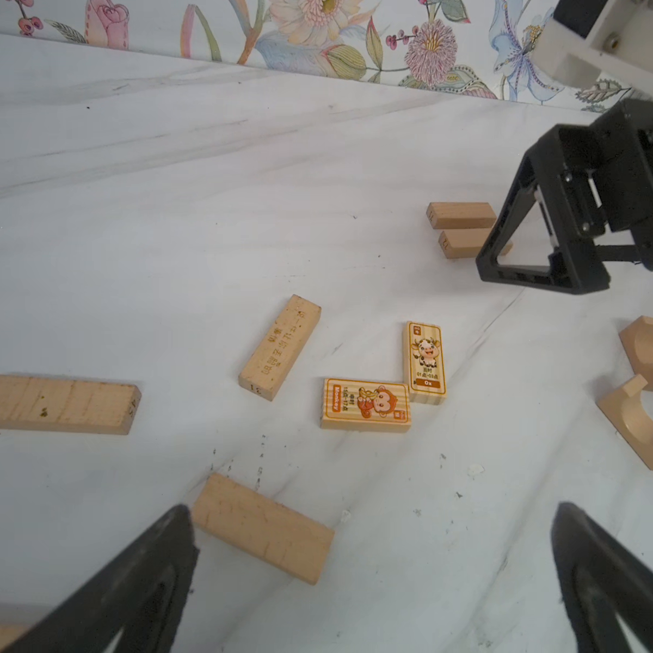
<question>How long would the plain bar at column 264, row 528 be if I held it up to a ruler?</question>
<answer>0.075 metres.</answer>
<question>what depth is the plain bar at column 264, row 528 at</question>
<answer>0.196 metres.</answer>
